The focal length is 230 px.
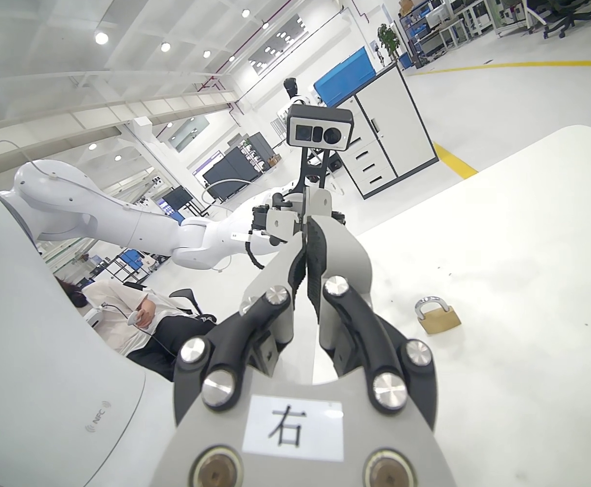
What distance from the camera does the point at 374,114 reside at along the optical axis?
75.68 inches

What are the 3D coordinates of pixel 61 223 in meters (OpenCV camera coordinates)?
(-0.438, -0.036, 0.406)

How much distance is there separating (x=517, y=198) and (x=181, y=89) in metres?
7.514

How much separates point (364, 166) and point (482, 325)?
85.22 inches

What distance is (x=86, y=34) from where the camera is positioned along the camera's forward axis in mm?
2910

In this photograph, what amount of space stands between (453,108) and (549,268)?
350.4 centimetres

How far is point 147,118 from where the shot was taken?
16.398 ft

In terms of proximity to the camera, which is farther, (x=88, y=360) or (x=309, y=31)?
(x=309, y=31)

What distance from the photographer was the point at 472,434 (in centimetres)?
21.1

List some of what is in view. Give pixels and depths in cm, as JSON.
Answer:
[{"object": "brass padlock", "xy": [438, 316], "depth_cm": 29.5}]

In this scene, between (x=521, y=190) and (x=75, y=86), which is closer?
(x=521, y=190)

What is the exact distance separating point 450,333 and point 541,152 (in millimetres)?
389

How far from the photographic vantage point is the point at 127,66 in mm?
4115

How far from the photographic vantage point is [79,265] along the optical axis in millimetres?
4847

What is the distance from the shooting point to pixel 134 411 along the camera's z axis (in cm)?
32.5

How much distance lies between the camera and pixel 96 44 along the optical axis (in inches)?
125.17

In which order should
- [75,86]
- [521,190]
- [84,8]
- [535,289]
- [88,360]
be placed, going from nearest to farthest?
[535,289]
[88,360]
[521,190]
[84,8]
[75,86]

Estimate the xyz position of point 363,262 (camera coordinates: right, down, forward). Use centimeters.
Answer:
(2.8, 0.7, 9.4)
